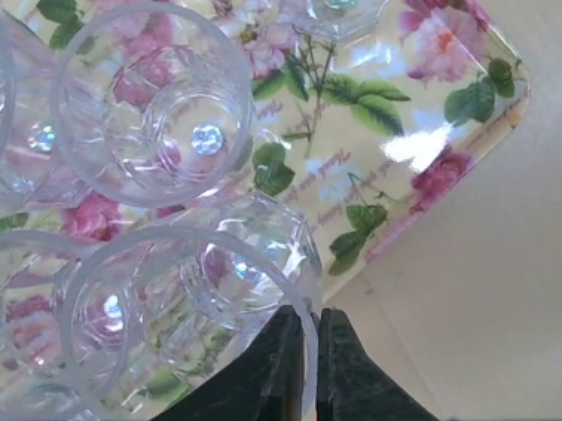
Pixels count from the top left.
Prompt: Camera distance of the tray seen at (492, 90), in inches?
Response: Close to 9.6 in.

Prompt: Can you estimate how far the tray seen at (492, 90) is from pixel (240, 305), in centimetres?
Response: I get 14.2 cm.

